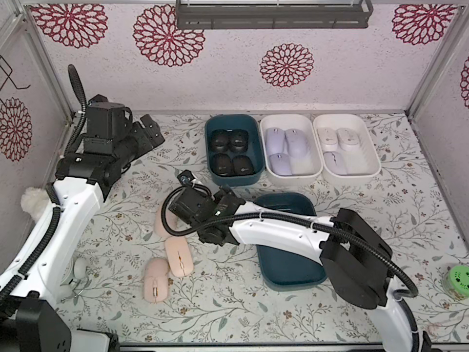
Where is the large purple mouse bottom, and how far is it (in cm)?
(298, 141), 112.1 cm
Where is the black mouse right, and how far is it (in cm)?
(217, 139), 113.0 cm
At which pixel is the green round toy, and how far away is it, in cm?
(463, 281), 83.0 cm
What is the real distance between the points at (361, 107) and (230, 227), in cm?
84.7
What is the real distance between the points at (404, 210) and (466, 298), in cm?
24.8
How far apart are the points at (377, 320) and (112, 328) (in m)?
0.558
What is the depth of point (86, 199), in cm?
51.8
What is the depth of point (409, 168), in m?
1.095
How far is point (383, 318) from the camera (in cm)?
58.2
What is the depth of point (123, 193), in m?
1.040
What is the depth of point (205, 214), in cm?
70.4
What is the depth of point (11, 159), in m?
0.964
